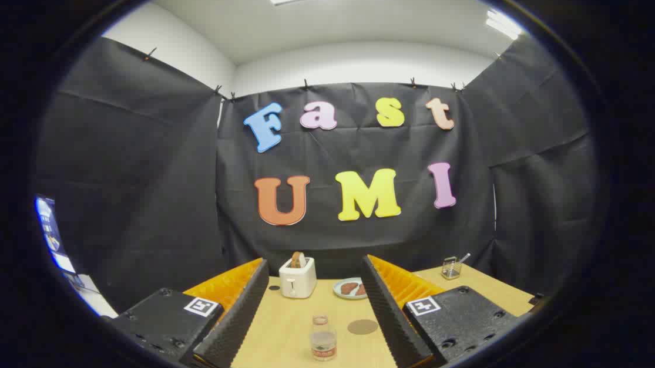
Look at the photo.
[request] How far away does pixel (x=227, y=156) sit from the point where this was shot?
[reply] Somewhere near 1.053 m.
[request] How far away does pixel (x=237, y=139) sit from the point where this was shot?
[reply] Somewhere near 1.102 m.
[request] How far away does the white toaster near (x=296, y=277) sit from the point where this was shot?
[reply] Somewhere near 0.673 m.
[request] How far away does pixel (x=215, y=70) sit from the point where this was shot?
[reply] Somewhere near 1.461 m.
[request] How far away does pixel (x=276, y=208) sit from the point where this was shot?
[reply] Somewhere near 1.021 m.
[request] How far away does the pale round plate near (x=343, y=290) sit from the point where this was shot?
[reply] Somewhere near 0.731 m.
